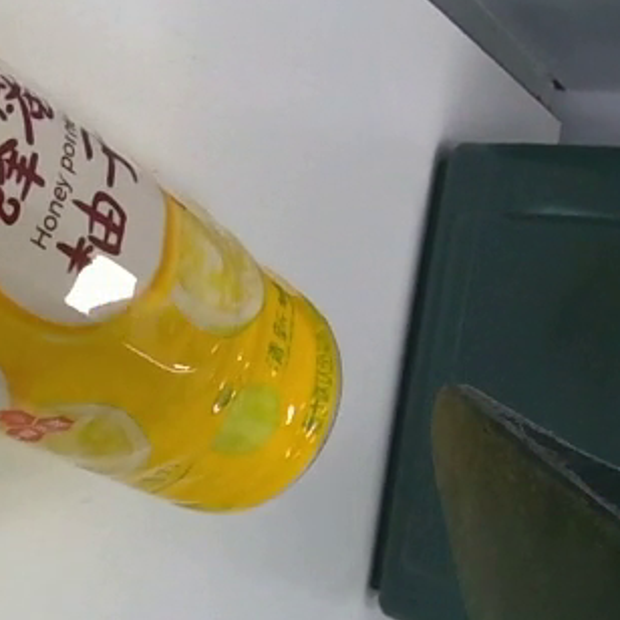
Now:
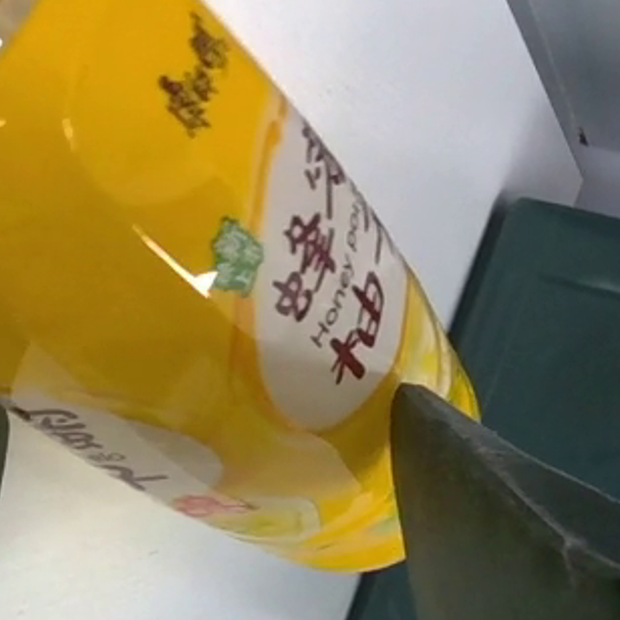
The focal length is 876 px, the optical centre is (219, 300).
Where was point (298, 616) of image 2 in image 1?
[299, 572]
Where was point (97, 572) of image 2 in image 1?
[19, 515]
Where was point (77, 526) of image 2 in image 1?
out of view
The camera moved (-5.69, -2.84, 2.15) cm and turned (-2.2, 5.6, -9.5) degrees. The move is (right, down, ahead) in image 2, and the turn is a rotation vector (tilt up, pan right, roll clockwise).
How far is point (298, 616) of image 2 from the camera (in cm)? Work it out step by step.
Same point in image 1: (299, 572)
Lens distortion: small
Corrected for the turn = (299, 572) rotated by (2.2, -5.6, 9.5) degrees = (171, 538)
Shift in x = 171 - 298 = -127 px
Pixels from centre = 171 - 219 = -48 px
Depth = (focal length * move right - pixels from centre * move ahead) / shift = (876 * (-5.69) - (-48) * 2.15) / (-127) = (-4984.44 - (-103.2)) / (-127) = -4881.24 / (-127) = 38.4 cm
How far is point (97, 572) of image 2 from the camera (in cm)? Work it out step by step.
Same point in image 1: (19, 515)
Lens distortion: small
Corrected for the turn = (19, 515) rotated by (2.2, -5.6, 9.5) degrees = (-102, 442)
Shift in x = -102 - 97 = -199 px
Pixels from centre = -102 - 219 = -321 px
Depth = (focal length * move right - pixels from centre * move ahead) / shift = (876 * (-5.69) - (-321) * 2.15) / (-199) = (-4984.44 - (-690.15)) / (-199) = -4294.29 / (-199) = 21.6 cm
